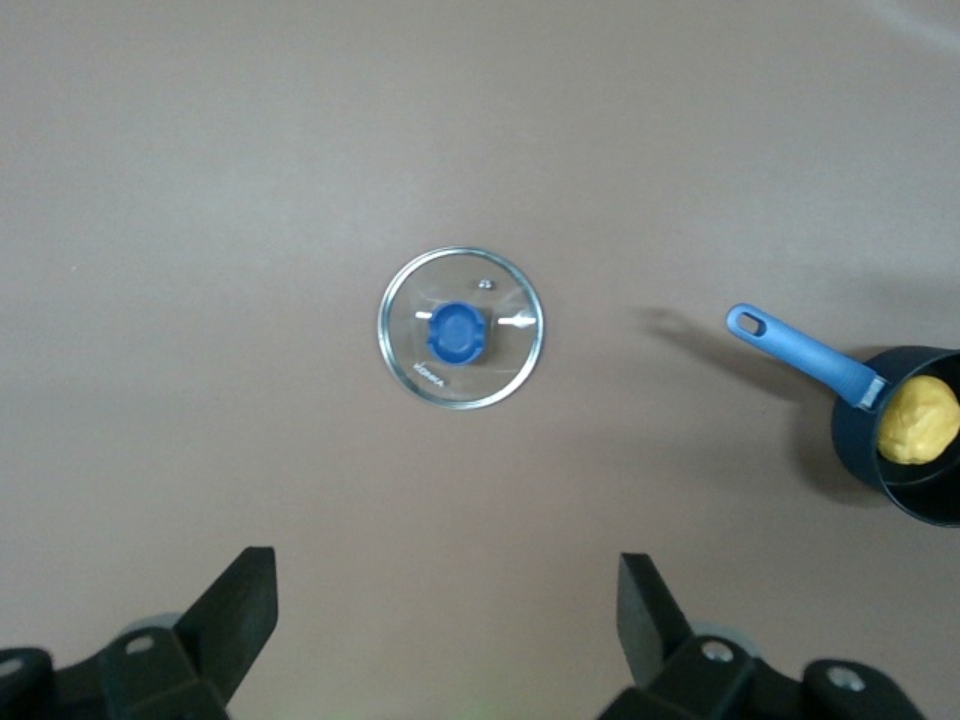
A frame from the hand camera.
Q1. What's the distance from the claw tips to the blue lid knob?
(A) 9.0 centimeters
(B) 41.1 centimeters
(C) 14.9 centimeters
(D) 24.8 centimeters
A1. B

